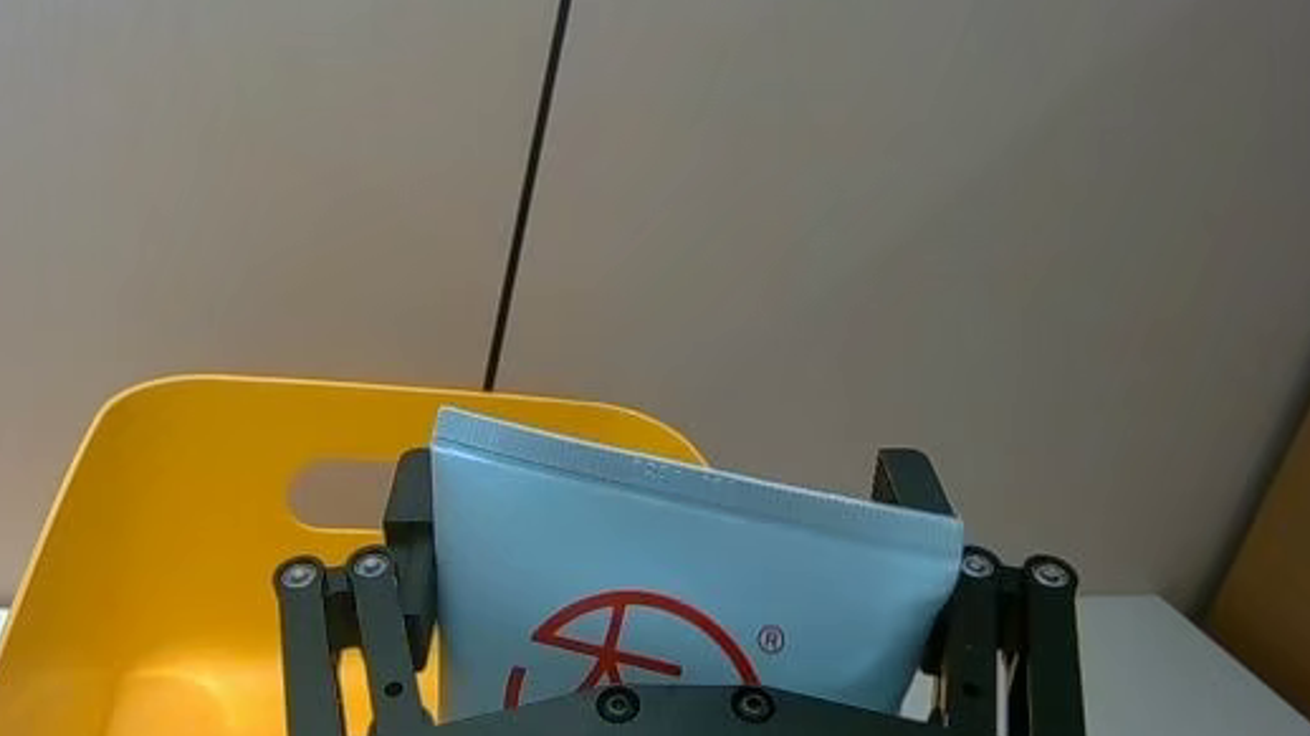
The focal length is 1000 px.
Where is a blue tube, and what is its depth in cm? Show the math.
Position in the image: (762, 557)
Edges: (393, 552), (921, 656)
Size in pixels = sqrt((921 - 393)^2 + (656 - 552)^2) = 538 px
Real size: about 8.0 cm
Depth = focal length * real size / size in pixels = 1000 * 8.0 / 538 = 14.9 cm
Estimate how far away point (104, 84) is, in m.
0.323
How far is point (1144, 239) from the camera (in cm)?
46.5
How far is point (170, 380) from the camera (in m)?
0.326
